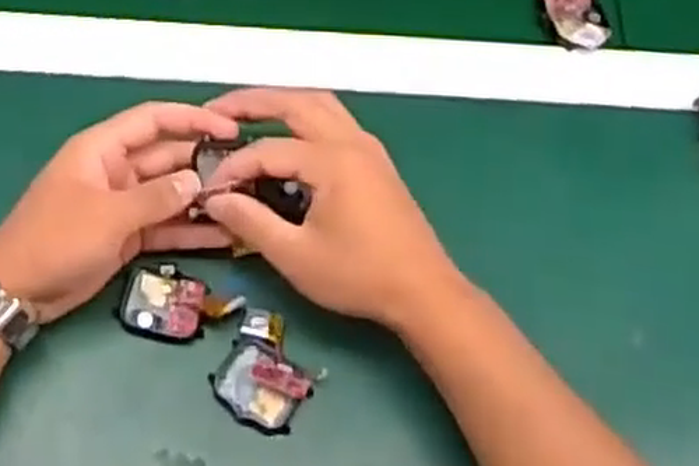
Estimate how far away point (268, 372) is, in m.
0.523
